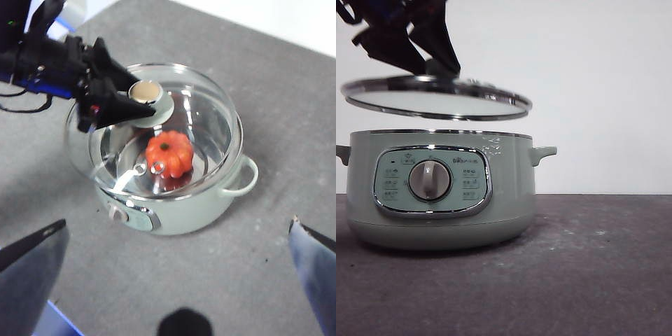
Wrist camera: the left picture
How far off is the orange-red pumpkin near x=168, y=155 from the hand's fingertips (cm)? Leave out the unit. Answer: 36
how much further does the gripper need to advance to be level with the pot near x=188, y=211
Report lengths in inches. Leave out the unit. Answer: 11
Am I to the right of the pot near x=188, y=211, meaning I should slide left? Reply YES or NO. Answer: NO
